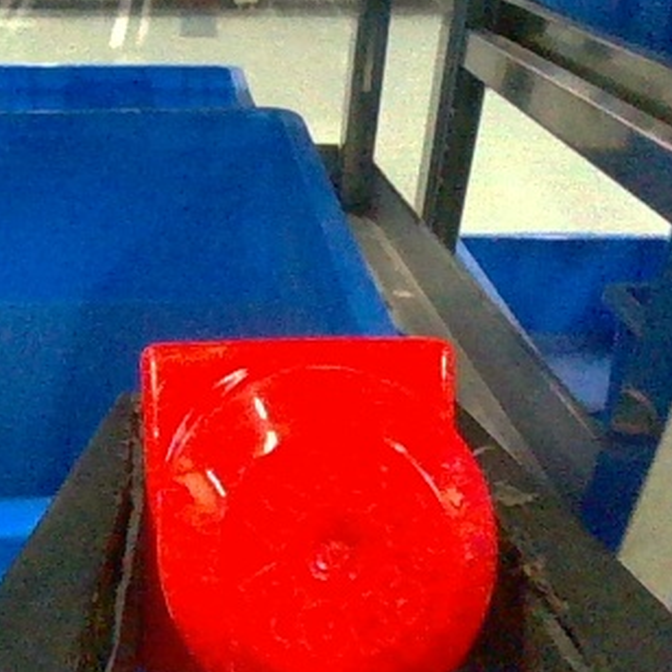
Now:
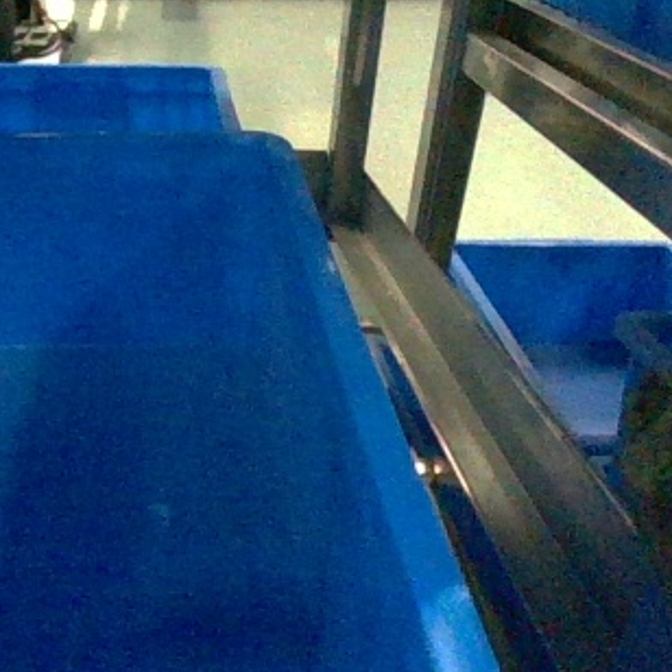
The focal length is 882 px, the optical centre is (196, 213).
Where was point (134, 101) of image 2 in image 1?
[159, 96]
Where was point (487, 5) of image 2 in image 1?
[485, 5]
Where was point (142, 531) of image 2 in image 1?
hidden
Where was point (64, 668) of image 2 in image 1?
hidden
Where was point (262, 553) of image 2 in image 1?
hidden
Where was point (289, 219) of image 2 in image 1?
[298, 177]
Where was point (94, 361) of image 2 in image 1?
[126, 316]
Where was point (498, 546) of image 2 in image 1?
hidden
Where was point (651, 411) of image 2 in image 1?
on the gripper
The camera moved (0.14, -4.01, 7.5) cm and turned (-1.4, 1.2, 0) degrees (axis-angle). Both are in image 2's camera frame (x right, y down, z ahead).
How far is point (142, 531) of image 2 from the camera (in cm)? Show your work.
Match in image 1: hidden, so can't triangulate
Estimated depth ≈ 49.0 cm
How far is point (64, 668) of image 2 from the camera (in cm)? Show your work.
Match in image 1: hidden, so can't triangulate
Estimated depth ≈ 41.5 cm
